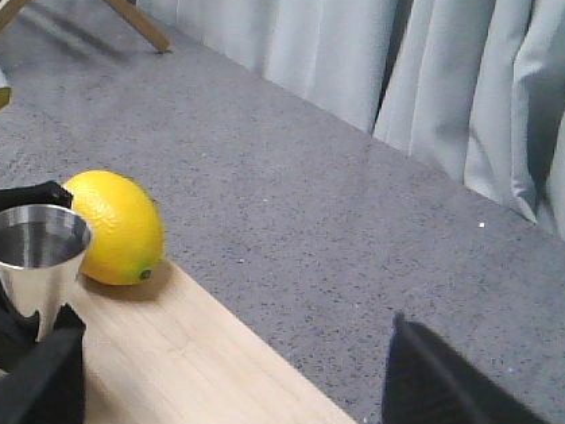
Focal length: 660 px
**fingertips to the jigger, forward component along the tool axis only? [millimeters] Leave out the unit.**
173

**Quick one: lateral offset from the jaws to the jigger? [millimeters]**
93 left

